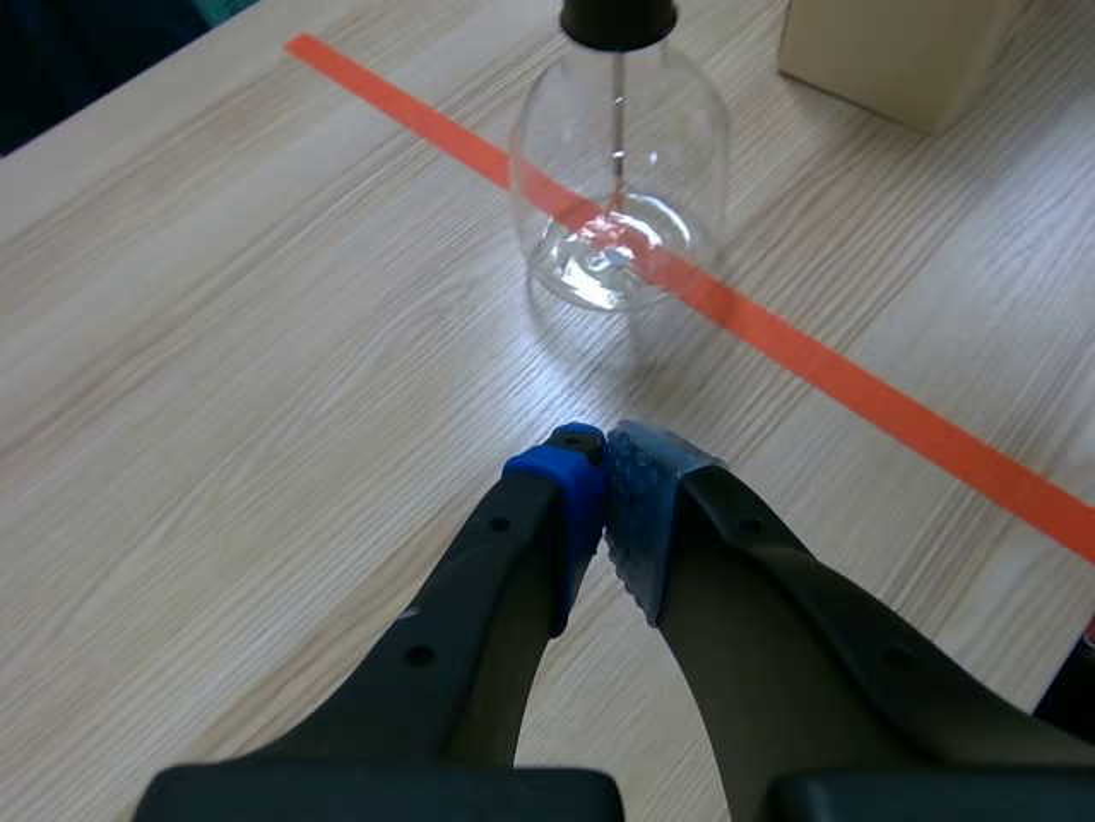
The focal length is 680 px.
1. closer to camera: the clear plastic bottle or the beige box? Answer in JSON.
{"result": "clear plastic bottle"}
